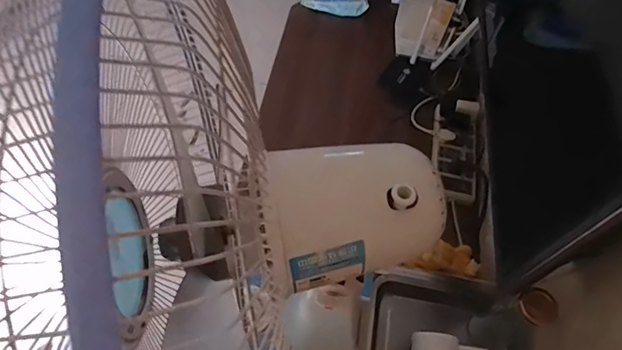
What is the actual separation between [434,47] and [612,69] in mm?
739

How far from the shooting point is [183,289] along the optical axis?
0.29 metres

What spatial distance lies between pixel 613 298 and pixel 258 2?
2501mm

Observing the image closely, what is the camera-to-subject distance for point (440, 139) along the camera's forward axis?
3.626 ft

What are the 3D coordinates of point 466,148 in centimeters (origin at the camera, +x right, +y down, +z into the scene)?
(39.0, -6.7, 108.1)

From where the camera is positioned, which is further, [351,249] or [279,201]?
[279,201]

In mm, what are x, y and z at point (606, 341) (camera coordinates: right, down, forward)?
(349, 197, 510)

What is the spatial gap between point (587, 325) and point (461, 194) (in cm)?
48.0

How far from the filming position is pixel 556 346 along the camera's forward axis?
2.029 feet

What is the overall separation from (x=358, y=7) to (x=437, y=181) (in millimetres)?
1191

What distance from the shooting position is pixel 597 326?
53.0 centimetres

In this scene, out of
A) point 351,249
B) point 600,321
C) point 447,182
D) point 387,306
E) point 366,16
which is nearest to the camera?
point 351,249

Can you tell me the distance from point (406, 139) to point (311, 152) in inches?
32.84

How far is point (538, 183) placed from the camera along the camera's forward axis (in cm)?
181.3

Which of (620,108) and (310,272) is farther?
(620,108)

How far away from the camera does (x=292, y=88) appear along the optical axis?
4.108 ft

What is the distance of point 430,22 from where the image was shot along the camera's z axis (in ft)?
4.06

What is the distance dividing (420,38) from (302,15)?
399 millimetres

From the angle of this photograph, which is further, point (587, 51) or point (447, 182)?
point (587, 51)

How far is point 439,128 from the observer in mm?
1128

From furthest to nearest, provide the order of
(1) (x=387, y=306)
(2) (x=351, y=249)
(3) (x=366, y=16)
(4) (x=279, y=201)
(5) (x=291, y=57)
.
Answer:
(3) (x=366, y=16), (5) (x=291, y=57), (1) (x=387, y=306), (4) (x=279, y=201), (2) (x=351, y=249)

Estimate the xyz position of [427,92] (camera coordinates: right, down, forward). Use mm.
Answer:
(327, -232, 1207)

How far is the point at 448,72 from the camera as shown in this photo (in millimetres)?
1255
